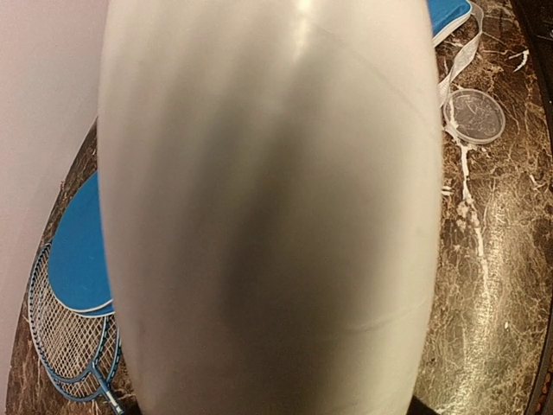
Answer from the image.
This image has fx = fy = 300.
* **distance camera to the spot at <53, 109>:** 0.443 m
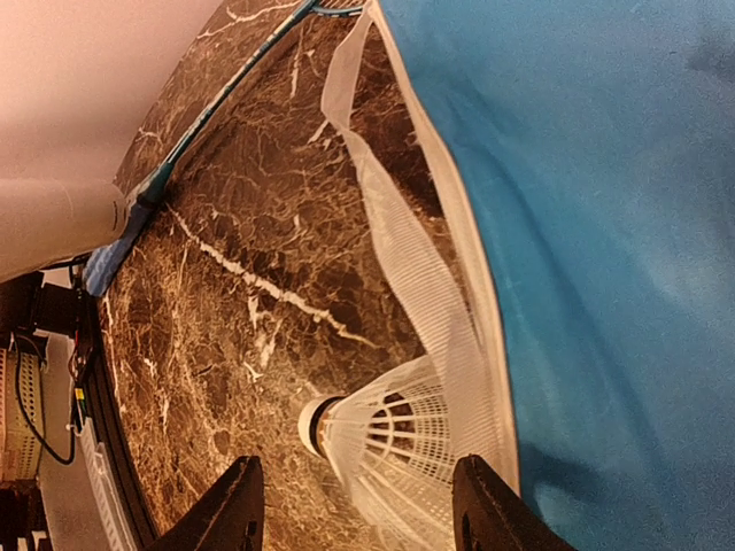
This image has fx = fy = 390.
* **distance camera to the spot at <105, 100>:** 0.473 m
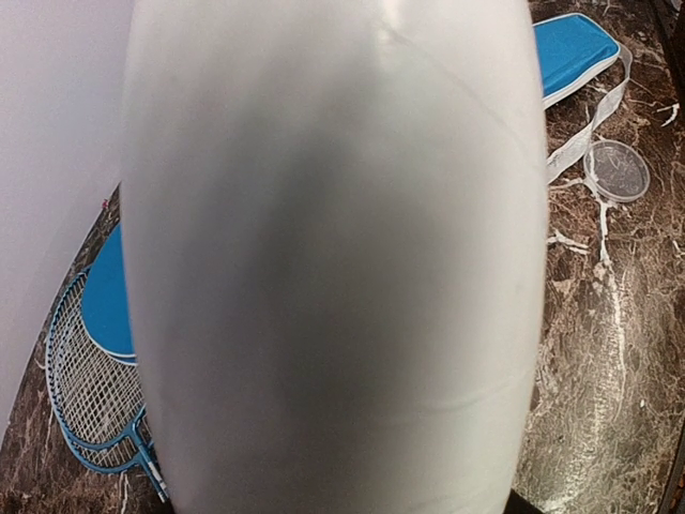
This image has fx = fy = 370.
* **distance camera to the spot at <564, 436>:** 0.190 m
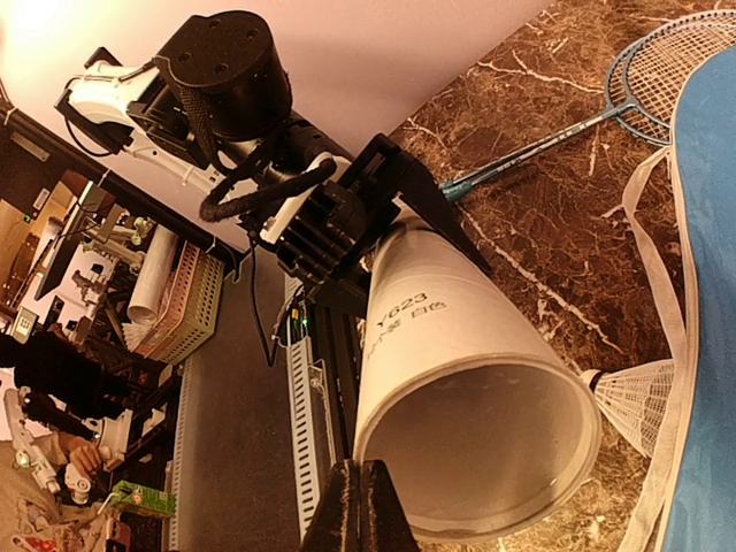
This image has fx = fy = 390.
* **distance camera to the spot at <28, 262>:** 3.103 m
